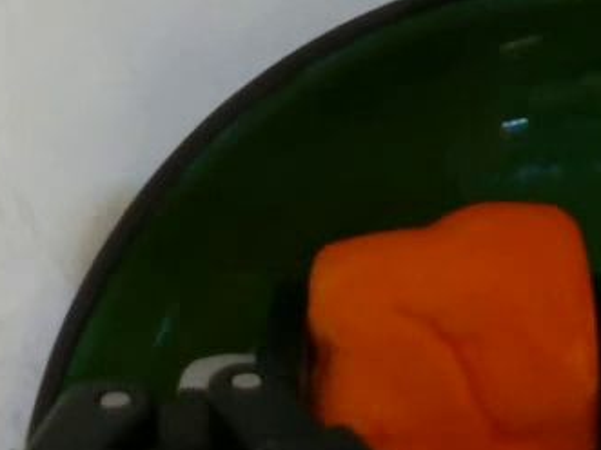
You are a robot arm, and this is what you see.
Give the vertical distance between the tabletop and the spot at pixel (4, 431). 0 millimeters
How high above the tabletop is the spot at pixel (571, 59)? 18 millimeters
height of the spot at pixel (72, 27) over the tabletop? 0 millimeters
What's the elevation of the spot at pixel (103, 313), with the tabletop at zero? 28 millimeters
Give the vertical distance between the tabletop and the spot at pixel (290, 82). 31 millimeters
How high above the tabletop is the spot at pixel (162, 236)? 27 millimeters
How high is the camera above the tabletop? 241 millimeters
